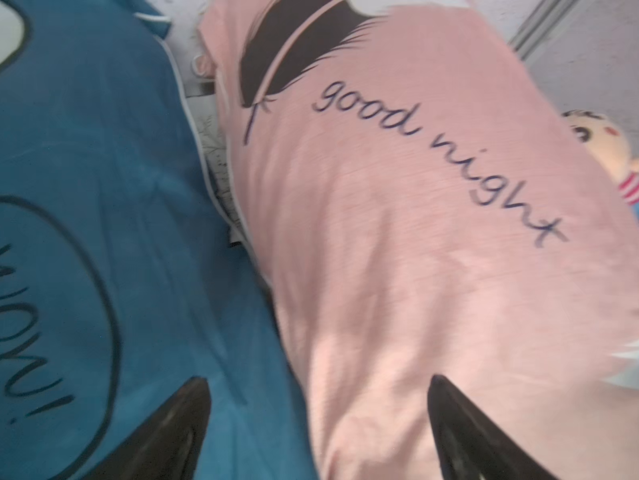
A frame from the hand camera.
**Question:** Tell me whether the plush doll is left or right of the end effector.
**Answer:** Right, judging by the image.

**Question:** Along the approach direction, how far must the gripper still advance to reach the plush doll?
**Answer:** Roughly 25.9 centimetres.

**Question:** How far should the fingers shift up or down, in the wrist frame, to be in line with the plush doll?
**Answer:** A correction of 4.2 centimetres up.

